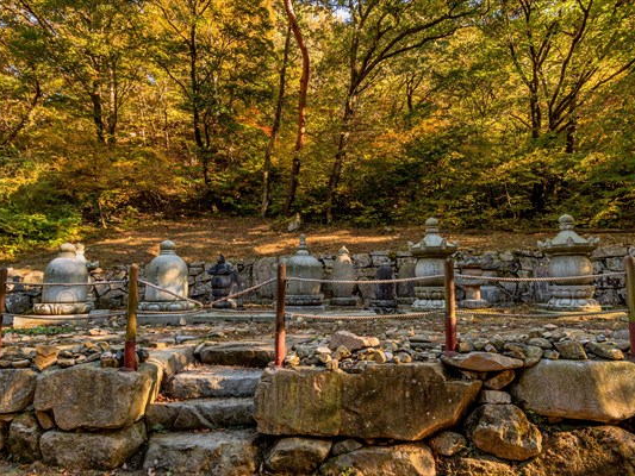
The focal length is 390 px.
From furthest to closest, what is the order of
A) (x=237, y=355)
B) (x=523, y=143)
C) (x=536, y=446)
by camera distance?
(x=523, y=143), (x=237, y=355), (x=536, y=446)

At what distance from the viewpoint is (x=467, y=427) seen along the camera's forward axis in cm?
353

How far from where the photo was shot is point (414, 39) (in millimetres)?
12954

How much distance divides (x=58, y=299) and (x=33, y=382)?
4107 mm

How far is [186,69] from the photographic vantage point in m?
15.0

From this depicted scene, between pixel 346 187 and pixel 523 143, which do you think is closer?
pixel 523 143

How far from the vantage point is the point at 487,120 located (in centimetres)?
1225

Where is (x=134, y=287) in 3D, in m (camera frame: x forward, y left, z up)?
(4.01, 1.91, -0.51)

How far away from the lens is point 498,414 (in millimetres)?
3478

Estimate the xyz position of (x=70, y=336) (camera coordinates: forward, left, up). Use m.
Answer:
(5.67, 3.64, -1.45)

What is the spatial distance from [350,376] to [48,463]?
2.90 m

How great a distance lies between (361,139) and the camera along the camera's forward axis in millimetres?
12831

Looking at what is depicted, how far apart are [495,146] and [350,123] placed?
14.8 ft

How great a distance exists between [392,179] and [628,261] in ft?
34.5

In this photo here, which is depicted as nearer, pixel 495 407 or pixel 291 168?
pixel 495 407

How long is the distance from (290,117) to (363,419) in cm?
1311

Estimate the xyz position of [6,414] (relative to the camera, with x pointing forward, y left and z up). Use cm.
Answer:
(374, 303, -172)

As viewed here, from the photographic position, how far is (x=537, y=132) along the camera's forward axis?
39.2ft

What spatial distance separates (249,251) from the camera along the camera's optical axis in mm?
11227

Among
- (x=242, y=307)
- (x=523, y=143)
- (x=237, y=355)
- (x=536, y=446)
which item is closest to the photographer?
(x=536, y=446)

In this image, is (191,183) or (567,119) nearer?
(567,119)

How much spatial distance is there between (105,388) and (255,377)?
4.59ft

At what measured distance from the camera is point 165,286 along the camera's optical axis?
7193mm
